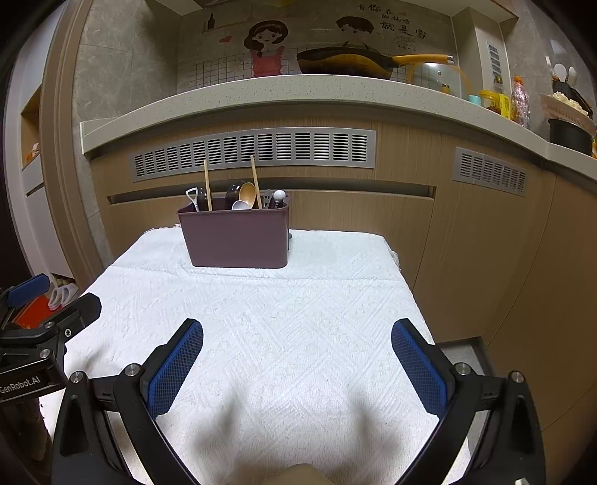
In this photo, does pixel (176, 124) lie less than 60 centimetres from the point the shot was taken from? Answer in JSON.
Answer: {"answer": true}
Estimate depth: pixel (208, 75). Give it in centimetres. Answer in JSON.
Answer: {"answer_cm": 76.1}
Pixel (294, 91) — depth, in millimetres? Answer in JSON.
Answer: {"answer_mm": 341}
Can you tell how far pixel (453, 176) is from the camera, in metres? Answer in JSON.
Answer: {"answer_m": 0.403}
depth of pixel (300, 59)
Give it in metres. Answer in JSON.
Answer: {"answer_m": 0.512}
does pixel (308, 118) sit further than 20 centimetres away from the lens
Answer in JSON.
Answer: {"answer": true}
